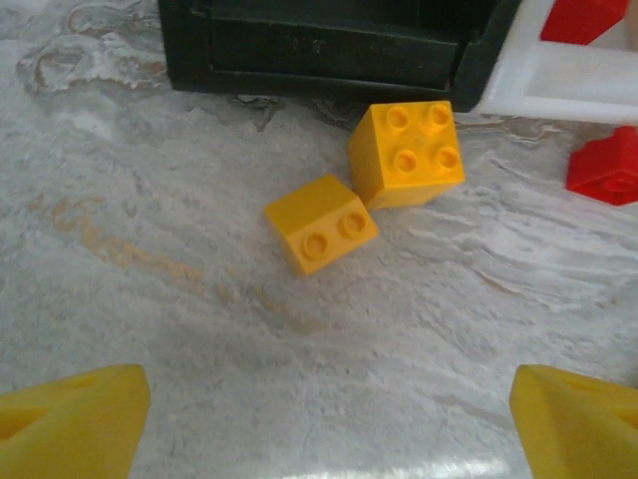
distance camera to point 294,19: 13.3 cm
front-most of the black bin seen at 319,45, the red brick seen at 609,165: The black bin
point 79,94 z distance from camera: 16.0 cm
straight-line distance point 428,22 to the red brick seen at 609,165: 10.4 cm
